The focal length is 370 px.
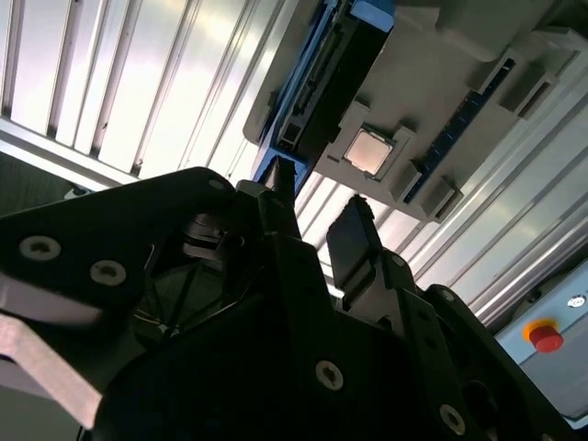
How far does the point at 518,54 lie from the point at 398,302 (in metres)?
0.261

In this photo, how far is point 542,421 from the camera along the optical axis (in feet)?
0.264

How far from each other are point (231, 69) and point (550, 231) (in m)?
0.358

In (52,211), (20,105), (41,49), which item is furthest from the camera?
(20,105)

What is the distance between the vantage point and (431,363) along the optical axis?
0.077m

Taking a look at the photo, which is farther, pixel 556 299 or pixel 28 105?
pixel 556 299

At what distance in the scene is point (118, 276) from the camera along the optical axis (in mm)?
68

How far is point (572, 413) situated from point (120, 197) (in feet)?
2.120

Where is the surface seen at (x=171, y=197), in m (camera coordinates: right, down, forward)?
(-0.031, -0.005, 0.094)

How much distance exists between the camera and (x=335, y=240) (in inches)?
5.80

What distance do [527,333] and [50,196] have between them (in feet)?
4.908

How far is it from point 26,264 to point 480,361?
0.351 feet

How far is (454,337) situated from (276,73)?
0.833 ft

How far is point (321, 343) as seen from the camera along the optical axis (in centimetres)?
6.9

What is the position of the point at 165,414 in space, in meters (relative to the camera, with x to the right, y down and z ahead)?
(-0.019, 0.029, 0.054)

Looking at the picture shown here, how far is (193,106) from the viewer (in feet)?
1.053

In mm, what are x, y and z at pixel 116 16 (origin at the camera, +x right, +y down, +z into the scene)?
(-139, -160, 285)

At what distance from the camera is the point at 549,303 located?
0.382 meters

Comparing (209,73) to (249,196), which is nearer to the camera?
(249,196)

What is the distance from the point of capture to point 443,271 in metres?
0.409

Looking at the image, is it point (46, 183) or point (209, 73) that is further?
point (46, 183)

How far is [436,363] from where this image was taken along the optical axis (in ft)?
0.255

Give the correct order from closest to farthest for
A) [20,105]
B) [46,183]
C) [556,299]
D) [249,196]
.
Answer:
[249,196] → [20,105] → [556,299] → [46,183]
